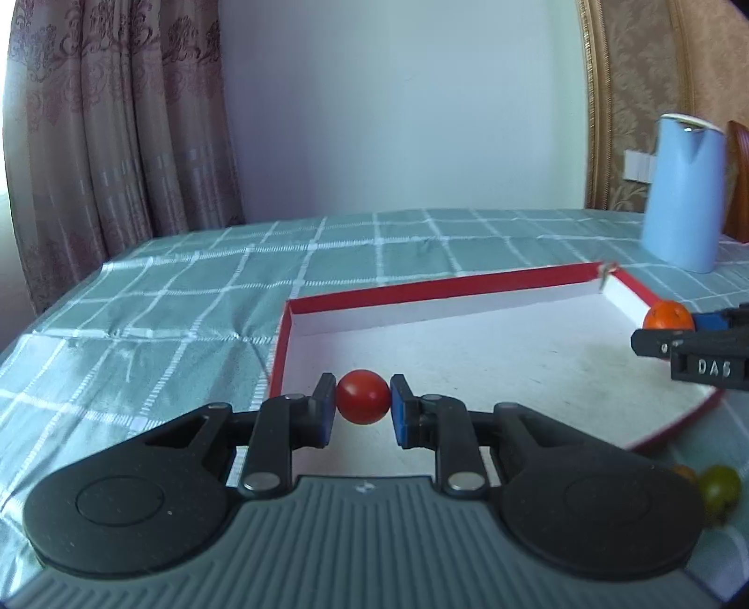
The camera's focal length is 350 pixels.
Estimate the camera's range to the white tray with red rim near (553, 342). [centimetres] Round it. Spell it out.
twenty-five centimetres
